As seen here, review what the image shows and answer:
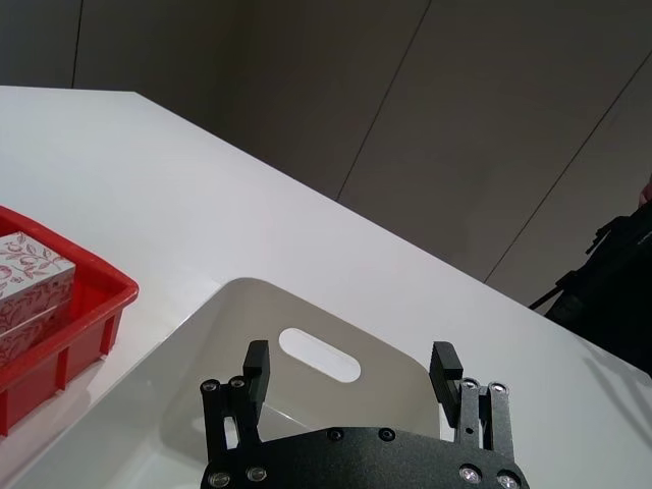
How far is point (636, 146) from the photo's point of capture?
292.2 cm

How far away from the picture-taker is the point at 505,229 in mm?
3556

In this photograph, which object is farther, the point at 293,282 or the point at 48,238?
the point at 293,282

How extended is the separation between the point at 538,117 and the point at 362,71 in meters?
1.450

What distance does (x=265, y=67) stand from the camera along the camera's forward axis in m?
3.612

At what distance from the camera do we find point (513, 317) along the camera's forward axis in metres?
0.880

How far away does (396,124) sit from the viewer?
3461 millimetres

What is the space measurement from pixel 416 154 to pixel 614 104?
147.0cm

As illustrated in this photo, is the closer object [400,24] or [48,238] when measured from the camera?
[48,238]

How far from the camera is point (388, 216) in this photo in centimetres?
389.3

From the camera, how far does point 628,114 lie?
286.2cm

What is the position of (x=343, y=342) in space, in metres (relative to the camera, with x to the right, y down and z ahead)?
(0.015, 0.091, 0.378)

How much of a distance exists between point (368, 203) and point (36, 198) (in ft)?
11.306

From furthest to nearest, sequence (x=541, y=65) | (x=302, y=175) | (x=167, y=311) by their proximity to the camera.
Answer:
(x=302, y=175) > (x=541, y=65) > (x=167, y=311)

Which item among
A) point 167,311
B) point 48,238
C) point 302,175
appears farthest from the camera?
point 302,175

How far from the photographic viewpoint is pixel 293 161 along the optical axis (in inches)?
156.02

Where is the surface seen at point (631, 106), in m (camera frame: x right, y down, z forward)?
(2.167, -1.004, 2.833)

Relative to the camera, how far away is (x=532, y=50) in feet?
9.470

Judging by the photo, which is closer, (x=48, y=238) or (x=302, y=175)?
(x=48, y=238)

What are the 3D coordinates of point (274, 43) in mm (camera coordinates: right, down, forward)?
(-468, -1781, 3483)

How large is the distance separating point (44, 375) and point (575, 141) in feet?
11.804

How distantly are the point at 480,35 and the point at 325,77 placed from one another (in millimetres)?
1276

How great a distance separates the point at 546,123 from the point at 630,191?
83.0 centimetres
